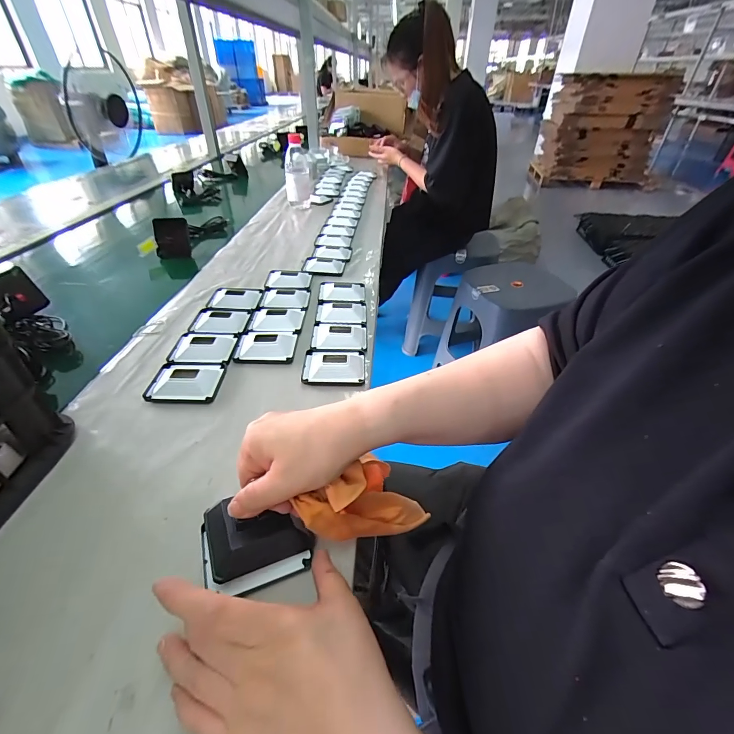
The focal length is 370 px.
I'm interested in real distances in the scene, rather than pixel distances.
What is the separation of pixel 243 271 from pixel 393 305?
4.867ft

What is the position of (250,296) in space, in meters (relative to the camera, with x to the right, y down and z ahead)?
(-0.194, -0.117, 0.614)

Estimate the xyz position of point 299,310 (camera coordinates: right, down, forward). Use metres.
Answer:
(-0.108, -0.091, 0.586)

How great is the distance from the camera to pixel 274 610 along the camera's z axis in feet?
0.723

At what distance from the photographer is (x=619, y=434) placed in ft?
0.588

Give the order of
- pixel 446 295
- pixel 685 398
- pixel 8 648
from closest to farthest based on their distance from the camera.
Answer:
pixel 685 398 → pixel 8 648 → pixel 446 295

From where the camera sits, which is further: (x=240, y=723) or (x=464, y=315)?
(x=464, y=315)

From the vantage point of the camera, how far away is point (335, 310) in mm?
574

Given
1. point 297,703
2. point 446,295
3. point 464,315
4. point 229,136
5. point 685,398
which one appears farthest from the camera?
point 229,136

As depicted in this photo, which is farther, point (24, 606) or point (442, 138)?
point (442, 138)

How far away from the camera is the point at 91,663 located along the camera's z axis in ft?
0.783

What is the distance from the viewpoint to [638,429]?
0.173 metres

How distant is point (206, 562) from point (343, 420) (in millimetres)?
160

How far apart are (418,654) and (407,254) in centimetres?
163.6

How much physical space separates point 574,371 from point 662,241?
0.312 feet

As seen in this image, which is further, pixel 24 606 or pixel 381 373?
pixel 381 373

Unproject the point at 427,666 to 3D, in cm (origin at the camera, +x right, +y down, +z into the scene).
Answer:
(5.2, 25.5, 31.3)

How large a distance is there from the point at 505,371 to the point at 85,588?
0.355 metres

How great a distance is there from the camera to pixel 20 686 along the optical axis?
0.739ft

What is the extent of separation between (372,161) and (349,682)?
161.5cm

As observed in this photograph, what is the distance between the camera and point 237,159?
50.08 inches

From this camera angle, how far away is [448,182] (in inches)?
60.79

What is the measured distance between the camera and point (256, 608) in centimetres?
21.8
